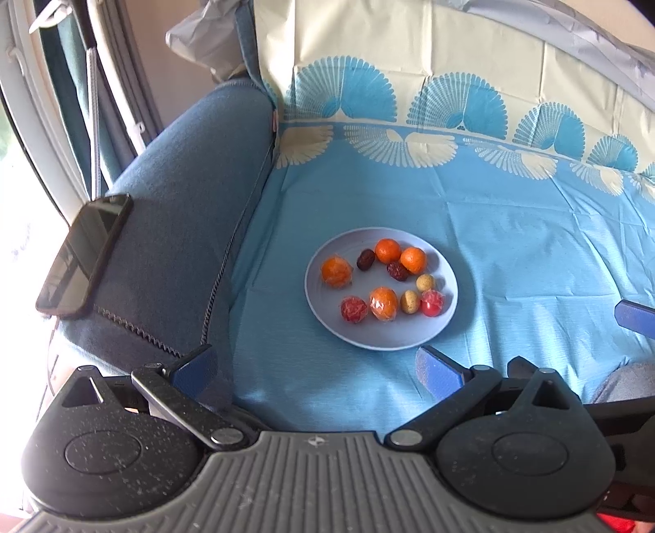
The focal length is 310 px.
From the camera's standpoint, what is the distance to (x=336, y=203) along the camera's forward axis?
511mm

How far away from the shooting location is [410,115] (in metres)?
0.619

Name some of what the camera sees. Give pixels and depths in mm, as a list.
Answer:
- blue armrest (184, 197): 337 mm
- pale blue plate (327, 324): 344 mm
- blue patterned cloth (511, 254): 414 mm
- dark phone (84, 254): 237 mm

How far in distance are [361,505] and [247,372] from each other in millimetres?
297

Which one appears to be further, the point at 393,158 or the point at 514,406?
the point at 393,158

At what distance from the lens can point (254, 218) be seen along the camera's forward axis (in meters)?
0.493

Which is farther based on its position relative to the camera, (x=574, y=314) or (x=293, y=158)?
(x=293, y=158)

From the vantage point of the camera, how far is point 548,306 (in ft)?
1.137

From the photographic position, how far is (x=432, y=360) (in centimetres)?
12.1

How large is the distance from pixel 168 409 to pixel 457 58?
773 mm

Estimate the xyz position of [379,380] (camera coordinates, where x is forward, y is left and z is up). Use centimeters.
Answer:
(31.4, -6.6, -11.5)

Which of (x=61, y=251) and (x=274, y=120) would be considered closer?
(x=61, y=251)

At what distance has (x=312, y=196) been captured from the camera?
0.523m

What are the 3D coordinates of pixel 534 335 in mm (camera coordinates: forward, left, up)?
(324, -285, -80)

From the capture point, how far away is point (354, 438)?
0.199 feet

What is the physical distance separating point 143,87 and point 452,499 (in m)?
1.116

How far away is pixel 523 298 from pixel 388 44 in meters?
0.574

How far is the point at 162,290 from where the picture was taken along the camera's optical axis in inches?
10.56
